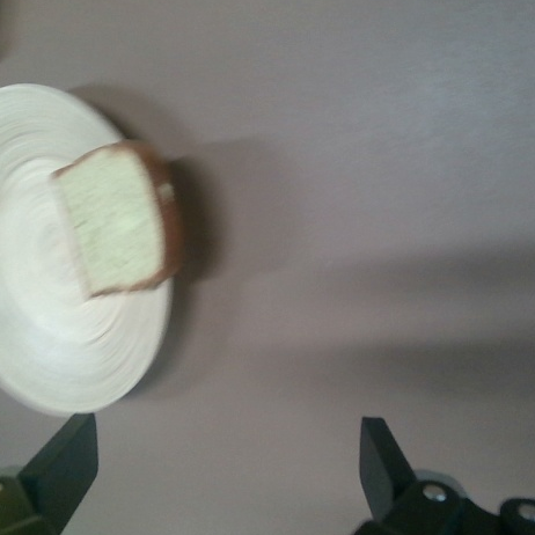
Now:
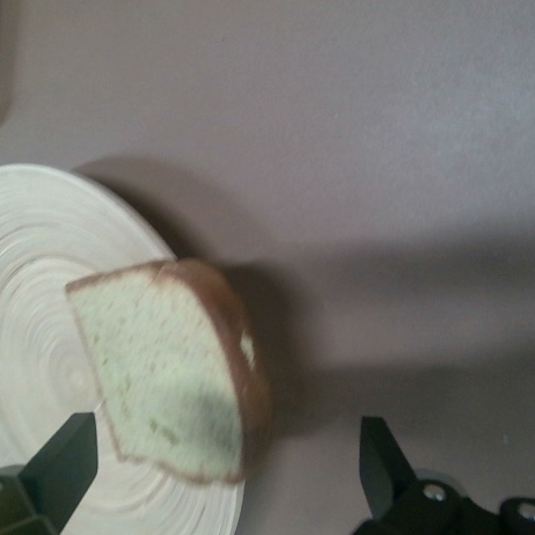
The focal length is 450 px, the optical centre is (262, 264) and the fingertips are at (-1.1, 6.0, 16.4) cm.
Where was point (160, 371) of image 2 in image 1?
[114, 217]
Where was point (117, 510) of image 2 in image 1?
[88, 342]
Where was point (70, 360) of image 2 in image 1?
[52, 237]
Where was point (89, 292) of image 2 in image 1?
[69, 172]
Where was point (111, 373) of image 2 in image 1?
[85, 231]
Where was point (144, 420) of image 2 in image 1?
[105, 258]
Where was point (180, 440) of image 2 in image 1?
[127, 264]
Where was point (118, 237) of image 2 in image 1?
[92, 136]
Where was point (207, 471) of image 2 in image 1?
[143, 279]
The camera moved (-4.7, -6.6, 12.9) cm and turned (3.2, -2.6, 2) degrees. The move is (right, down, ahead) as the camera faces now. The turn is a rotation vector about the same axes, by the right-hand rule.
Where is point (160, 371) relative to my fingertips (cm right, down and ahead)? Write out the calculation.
Match in image 1: (114, 217)
Lens distortion: small
Without the rotation = (114, 217) rotated by (-3.2, 2.6, -2) degrees = (136, 247)
Parallax in y = 247 - 371 = -124 px
Pixels from centre = 247 - 264 = -17 px
Depth = (focal length * move down - pixels from centre * move ahead) / parallax = (450 * (-6.6) - (-17) * 12.9) / (-124) = (-2970 - (-219.3)) / (-124) = -2750.7 / (-124) = 22.2 cm
Right of the camera = (x - centre x) * depth / focal length = (160 - 262) * 22.2 / 450 = -5.0 cm
Down from the camera = (y - centre y) * depth / focal length = (371 - 264) * 22.2 / 450 = 5.3 cm
From the fingertips = (right, down, depth) - fingertips = (-5.0, 5.3, 22.2) - (-1.1, 6.0, 16.4) = (-3.9, -0.7, 5.8) cm
Between the fingers? no
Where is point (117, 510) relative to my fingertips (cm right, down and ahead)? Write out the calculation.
Match in image 1: (88, 342)
Lens distortion: small
Without the rotation = (88, 342) rotated by (-3.2, 2.6, -2) degrees = (112, 372)
Parallax in y = 372 - 510 = -138 px
Pixels from centre = 372 - 264 = 108 px
Depth = (focal length * move down - pixels from centre * move ahead) / parallax = (450 * (-6.6) - 108 * 12.9) / (-138) = (-2970 - 1393.2) / (-138) = -4363.2 / (-138) = 31.6 cm
Right of the camera ≈ -10.3 cm
Down from the camera ≈ 17.5 cm
From the fingertips = (right, down, depth) - fingertips = (-10.3, 17.5, 31.6) - (-1.1, 6.0, 16.4) = (-9.2, 11.5, 15.2) cm
Between the fingers? no
